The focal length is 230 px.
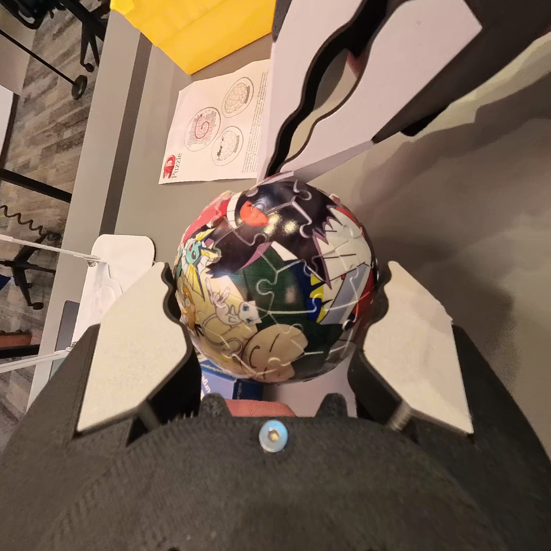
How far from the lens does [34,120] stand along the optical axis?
2.83m

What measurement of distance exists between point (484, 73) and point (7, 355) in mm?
2207

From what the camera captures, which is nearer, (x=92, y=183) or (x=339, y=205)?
(x=339, y=205)

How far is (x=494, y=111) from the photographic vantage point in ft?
0.56

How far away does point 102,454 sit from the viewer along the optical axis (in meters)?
0.05

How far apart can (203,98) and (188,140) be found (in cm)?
6.3

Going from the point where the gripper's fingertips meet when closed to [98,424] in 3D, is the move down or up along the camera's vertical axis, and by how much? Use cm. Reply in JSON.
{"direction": "down", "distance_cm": 4.6}

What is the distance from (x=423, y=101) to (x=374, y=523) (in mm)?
123

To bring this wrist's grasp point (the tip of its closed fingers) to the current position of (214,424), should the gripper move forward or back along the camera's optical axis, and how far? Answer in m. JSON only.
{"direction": "back", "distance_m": 0.092}

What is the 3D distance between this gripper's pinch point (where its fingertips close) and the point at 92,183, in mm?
491

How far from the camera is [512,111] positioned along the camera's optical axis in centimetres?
16.7

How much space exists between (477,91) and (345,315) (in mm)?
216

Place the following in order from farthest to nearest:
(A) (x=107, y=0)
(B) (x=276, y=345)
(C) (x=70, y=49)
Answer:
(C) (x=70, y=49)
(A) (x=107, y=0)
(B) (x=276, y=345)

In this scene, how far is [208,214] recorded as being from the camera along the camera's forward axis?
114mm

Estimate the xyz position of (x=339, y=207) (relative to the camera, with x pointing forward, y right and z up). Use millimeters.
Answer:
(111, 31, 33)

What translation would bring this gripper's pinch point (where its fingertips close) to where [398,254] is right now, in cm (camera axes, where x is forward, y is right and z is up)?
(4.6, 10.0, 0.7)

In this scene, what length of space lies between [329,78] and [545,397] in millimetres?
227

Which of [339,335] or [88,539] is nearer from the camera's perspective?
[88,539]

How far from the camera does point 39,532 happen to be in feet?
0.13

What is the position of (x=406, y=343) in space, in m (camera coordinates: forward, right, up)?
(0.074, 0.042, -0.022)

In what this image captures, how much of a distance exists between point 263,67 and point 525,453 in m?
0.38

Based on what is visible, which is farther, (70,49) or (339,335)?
(70,49)

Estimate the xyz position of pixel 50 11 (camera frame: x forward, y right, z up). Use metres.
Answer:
(1.745, -1.702, 1.992)

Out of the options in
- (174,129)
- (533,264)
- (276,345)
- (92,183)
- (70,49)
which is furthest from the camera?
(70,49)

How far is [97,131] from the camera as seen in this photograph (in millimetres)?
465

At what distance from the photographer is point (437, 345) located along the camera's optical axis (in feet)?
0.24

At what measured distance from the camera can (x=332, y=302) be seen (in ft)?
0.32
